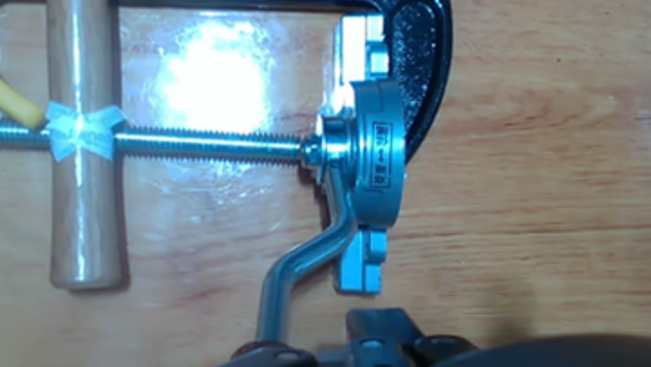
> What's the range from the camera to the pale wooden shaft at 78,82? Answer in inches. A rough figure will do. Leave out the unit.
16
> What's the range from the camera to the spot at 483,65? Answer in inches. A rough figure will do. Leave out the unit.
19
> What's the range from the camera to the spot at 161,216? Answer in inches. A rough figure will do. Leave out the unit.
18
> What's the range from the camera to the bracket at 364,179? Answer in inches. A rough figure will do. Leave out the unit.
15
> What's the range from the camera to the spot at 315,342? Answer in inches. A rough figure will do. Leave out the unit.
18
> What's the range from the camera to the spot at 604,4? Answer in inches. A rough figure will do. Leave out the unit.
19
> Say the depth of the spot at 297,344. Answer in inches. A rough figure will do. Leave out the unit.
18
> Tell me the distance from the viewpoint to the spot at 80,216. Answer in inches. A rough figure will do. Leave out the unit.
16
